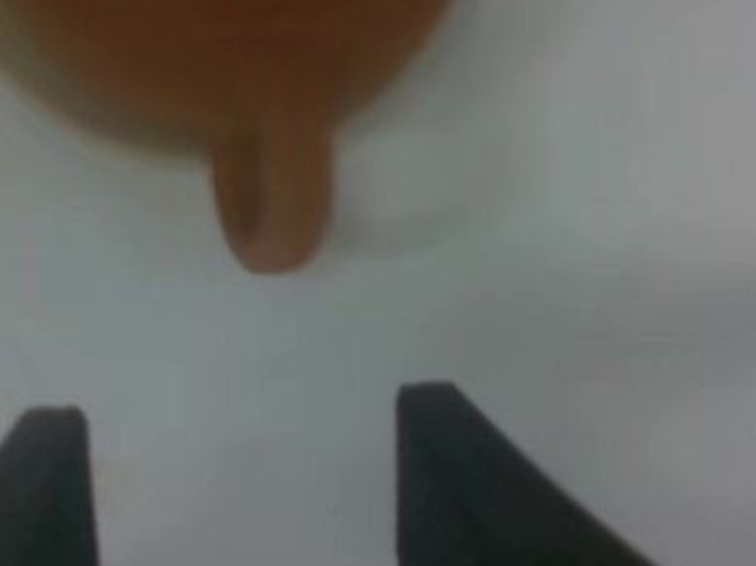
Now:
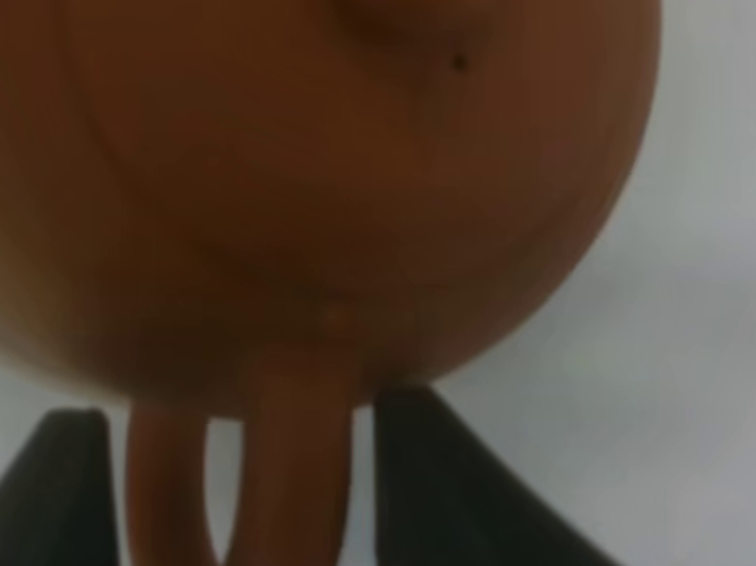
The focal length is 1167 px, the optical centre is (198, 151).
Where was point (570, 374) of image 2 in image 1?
[542, 109]
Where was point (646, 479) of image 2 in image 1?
[620, 178]
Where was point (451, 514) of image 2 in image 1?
on the gripper
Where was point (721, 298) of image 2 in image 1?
[652, 33]
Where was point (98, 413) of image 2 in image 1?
on the gripper
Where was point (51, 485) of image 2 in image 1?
on the gripper
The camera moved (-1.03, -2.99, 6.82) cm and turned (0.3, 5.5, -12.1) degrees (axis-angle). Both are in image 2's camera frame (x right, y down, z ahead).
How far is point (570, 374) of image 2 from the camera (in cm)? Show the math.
Same point in image 1: (542, 109)
Lens distortion: small
Corrected for the turn = (542, 109) rotated by (-0.3, -5.5, 12.1) degrees = (425, 176)
Disparity in y = 176 − 374 = -198 px
Pixels from centre = 176 − 151 = 25 px
Depth = (focal length × move down − pixels from centre × move ahead) / disparity = (1167 × (-2.99) − 25 × 6.82) / (-198) = (-3489.33 − 170.5) / (-198) = -3659.83 / (-198) = 18.5 cm
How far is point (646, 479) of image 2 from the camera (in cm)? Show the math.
Same point in image 1: (620, 178)
Lens distortion: small
Corrected for the turn = (620, 178) rotated by (-0.3, -5.5, 12.1) degrees = (483, 257)
Disparity in y = 257 − 479 = -222 px
Pixels from centre = 257 − 151 = 106 px
Depth = (focal length × move down − pixels from centre × move ahead) / disparity = (1167 × (-2.99) − 106 × 6.82) / (-222) = (-3489.33 − 722.92) / (-222) = -4212.25 / (-222) = 19.0 cm
